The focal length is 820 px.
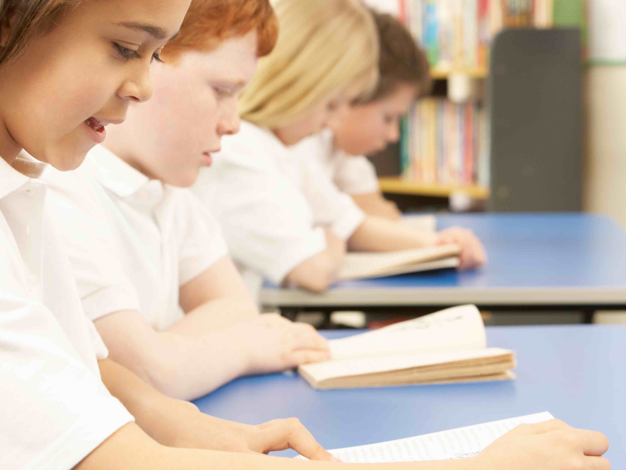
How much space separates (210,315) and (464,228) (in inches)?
45.2

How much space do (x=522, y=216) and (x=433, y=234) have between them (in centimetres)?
49

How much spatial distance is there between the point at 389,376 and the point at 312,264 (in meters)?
0.59

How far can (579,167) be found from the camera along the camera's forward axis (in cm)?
278

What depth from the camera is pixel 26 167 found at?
715mm

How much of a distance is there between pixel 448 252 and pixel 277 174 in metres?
0.39

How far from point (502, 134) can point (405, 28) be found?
617 millimetres

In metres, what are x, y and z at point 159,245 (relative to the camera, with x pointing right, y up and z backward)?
(-0.22, -0.01, -1.20)

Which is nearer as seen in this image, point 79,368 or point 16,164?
point 79,368

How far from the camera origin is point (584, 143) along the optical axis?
9.67ft

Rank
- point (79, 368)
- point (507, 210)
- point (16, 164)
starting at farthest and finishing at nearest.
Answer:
point (507, 210), point (16, 164), point (79, 368)

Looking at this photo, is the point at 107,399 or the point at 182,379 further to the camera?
the point at 182,379

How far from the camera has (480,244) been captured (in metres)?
1.83

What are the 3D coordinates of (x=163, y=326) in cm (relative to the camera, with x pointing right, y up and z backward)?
(-21, -13, -120)

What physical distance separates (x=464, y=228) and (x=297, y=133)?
23.4 inches

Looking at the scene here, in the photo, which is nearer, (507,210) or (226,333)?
(226,333)

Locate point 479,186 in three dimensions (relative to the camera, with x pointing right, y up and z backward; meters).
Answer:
(0.63, 0.18, -3.03)

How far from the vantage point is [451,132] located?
10.2 feet

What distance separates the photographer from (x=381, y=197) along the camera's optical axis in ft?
9.45

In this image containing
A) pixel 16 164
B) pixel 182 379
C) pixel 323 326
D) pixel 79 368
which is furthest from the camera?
pixel 323 326

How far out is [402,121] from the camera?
3.23 m

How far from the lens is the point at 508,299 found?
1527mm

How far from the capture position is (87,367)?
0.59 meters
